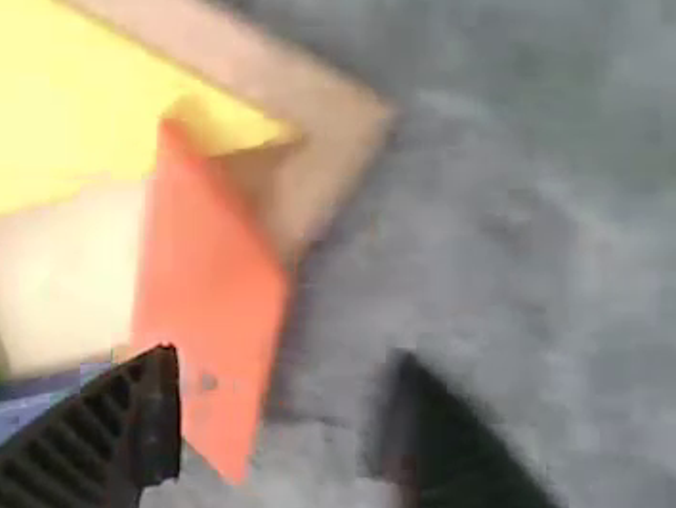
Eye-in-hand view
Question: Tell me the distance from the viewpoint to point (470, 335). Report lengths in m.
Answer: 0.171 metres

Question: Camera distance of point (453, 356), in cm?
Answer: 17.3 centimetres

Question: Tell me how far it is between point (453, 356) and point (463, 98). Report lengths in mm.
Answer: 52 millimetres

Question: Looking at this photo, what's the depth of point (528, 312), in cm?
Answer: 16.9 centimetres

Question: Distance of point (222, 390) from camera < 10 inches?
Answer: yes

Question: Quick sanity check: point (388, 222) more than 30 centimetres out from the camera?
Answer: no

